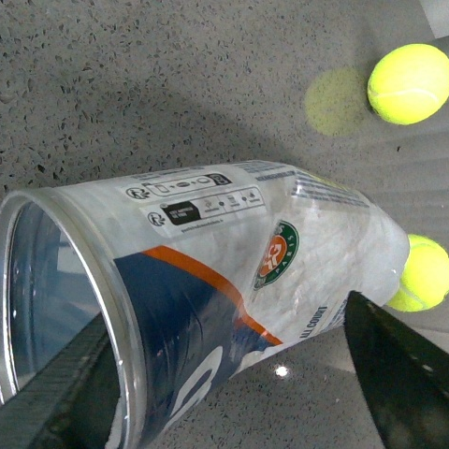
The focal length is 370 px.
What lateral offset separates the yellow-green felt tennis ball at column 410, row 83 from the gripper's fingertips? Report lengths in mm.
165mm to the right

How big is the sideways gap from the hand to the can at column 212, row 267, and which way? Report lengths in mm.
5mm to the left

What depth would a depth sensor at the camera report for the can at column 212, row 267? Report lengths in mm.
approximately 99mm

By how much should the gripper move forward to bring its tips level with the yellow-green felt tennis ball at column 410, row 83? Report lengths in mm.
approximately 242mm

